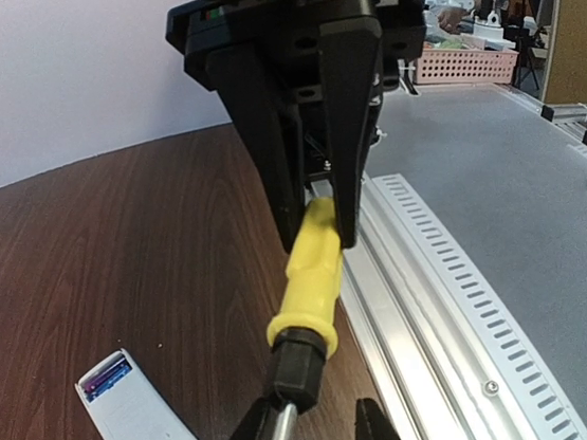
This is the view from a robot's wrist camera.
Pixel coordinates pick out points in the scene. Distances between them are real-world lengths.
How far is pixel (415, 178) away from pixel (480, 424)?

Around 29.6 centimetres, point to point.

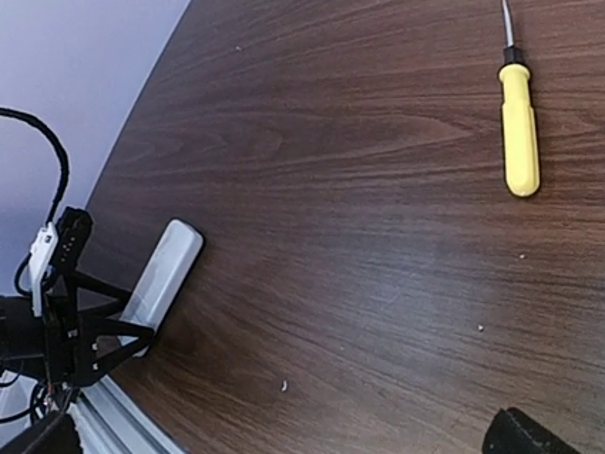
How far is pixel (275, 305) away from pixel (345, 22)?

Around 27.1 centimetres, point to point.

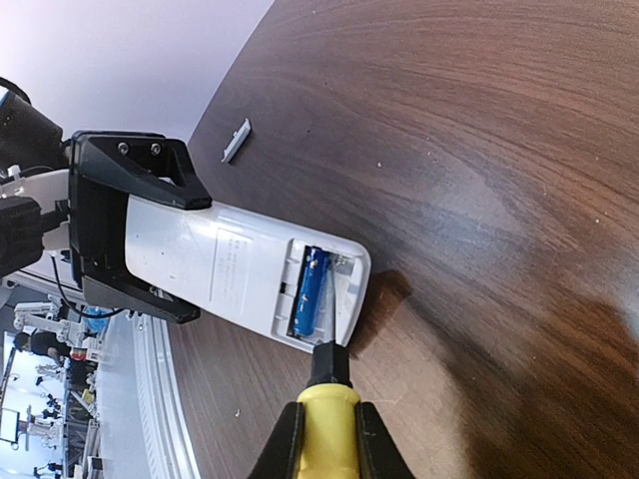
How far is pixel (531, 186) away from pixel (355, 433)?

Around 10.4 centimetres, point to point.

